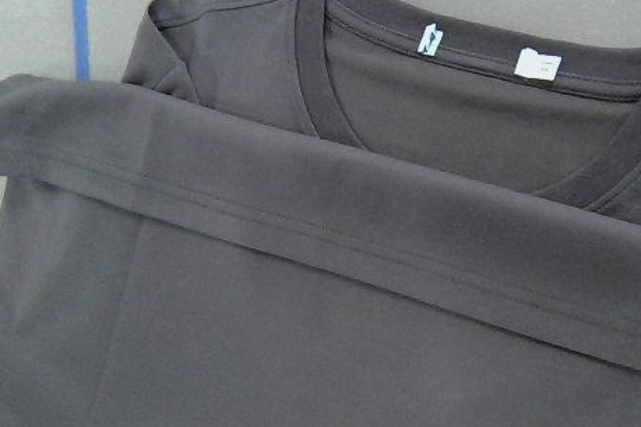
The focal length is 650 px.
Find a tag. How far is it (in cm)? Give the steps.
Location: (535, 64)
Opposite edges: (518, 59), (556, 70)
Apparent size = sqrt((556 - 518)**2 + (70 - 59)**2) = 40 px
Real size ~ 1.8 cm
Distance from the camera = focal length * real size / apparent size = 650 * 1.8 / 40 = 29.2 cm
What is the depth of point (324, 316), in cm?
32.6
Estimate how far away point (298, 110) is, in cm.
33.4
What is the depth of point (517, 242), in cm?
30.2
